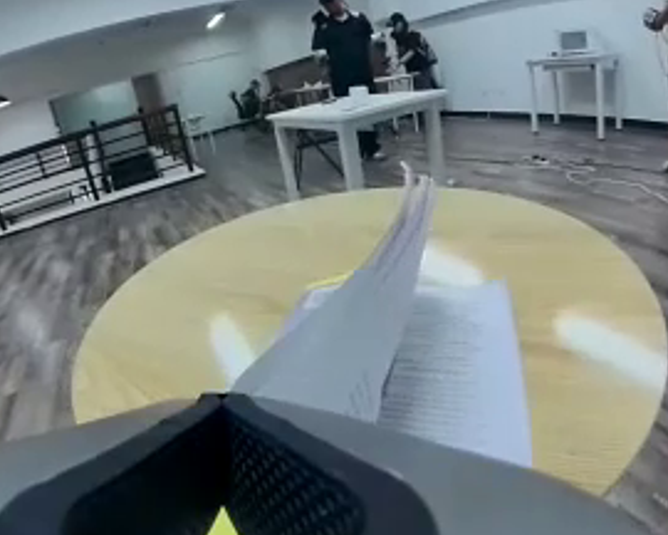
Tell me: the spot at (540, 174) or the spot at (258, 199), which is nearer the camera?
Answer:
the spot at (540, 174)
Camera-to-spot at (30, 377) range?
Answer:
131 cm
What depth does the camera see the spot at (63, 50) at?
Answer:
395 cm
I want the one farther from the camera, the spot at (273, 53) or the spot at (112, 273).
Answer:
the spot at (273, 53)
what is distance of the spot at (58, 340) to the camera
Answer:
157 cm
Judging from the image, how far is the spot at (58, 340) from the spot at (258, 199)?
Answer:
209 cm
